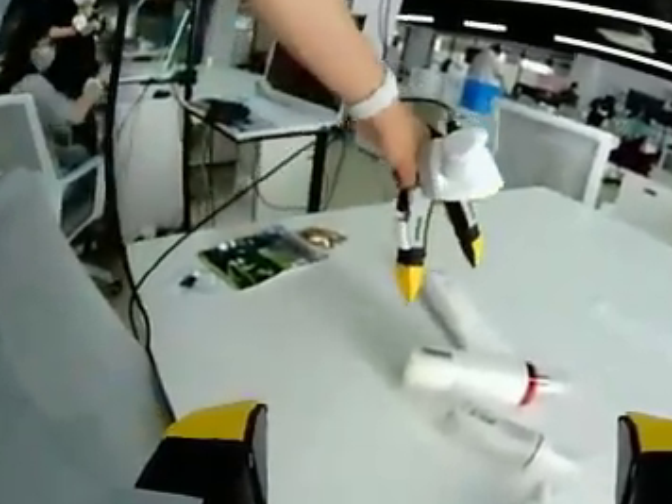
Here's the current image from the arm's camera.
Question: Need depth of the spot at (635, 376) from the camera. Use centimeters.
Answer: ~37.3 centimeters

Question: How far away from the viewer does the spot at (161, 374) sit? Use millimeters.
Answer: ~342 millimeters

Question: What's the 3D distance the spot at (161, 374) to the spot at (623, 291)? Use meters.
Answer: ~0.711 meters

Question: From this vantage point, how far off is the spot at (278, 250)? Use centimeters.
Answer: ~57.8 centimeters

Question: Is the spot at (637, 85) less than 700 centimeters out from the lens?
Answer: yes

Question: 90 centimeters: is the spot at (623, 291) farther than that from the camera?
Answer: no

